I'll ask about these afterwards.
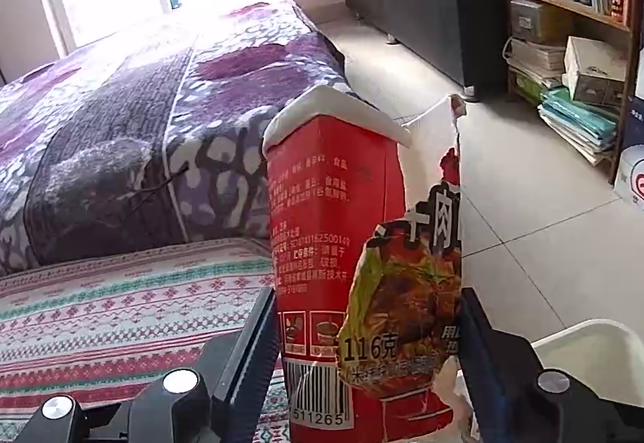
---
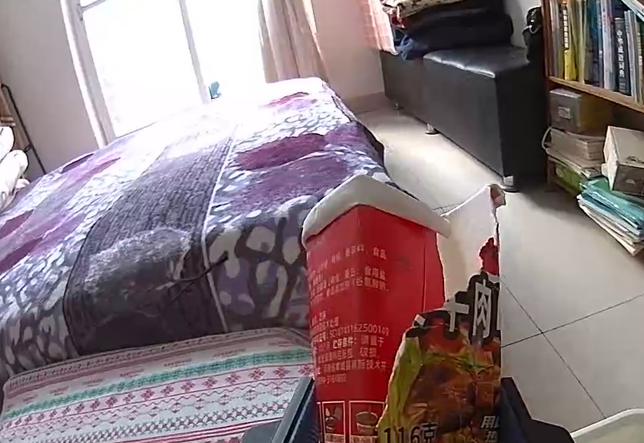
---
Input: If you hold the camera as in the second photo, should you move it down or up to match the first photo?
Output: down
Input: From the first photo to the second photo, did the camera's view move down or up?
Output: up
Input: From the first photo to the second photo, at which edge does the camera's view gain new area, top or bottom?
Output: top
